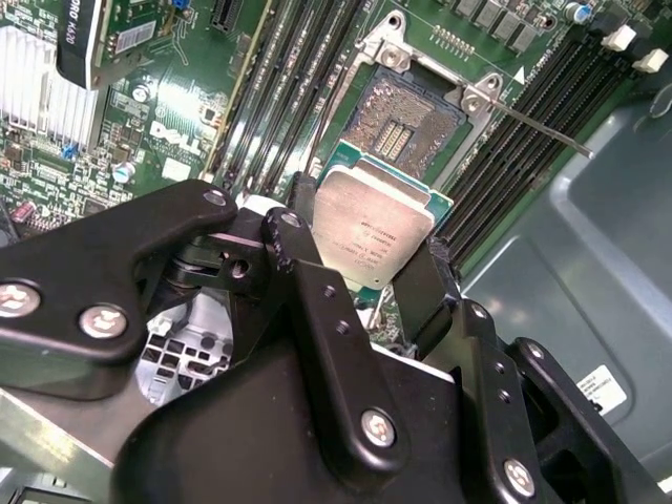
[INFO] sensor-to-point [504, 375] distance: 94 millimetres
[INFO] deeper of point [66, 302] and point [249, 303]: Point [249, 303]
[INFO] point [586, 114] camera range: 205 millimetres
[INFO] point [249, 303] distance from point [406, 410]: 51 millimetres
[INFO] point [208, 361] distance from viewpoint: 306 millimetres
